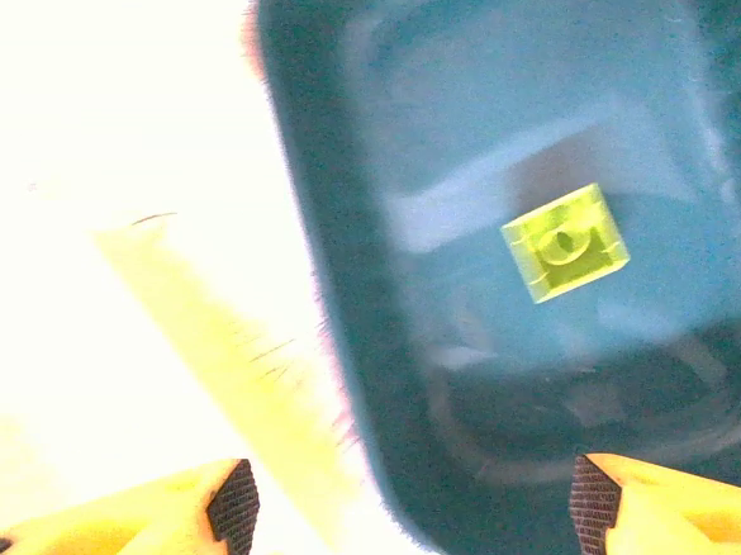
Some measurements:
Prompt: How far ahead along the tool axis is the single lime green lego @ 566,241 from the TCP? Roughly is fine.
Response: 5 inches

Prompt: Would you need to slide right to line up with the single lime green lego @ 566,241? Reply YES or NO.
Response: YES

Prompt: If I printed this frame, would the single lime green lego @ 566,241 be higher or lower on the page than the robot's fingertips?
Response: higher

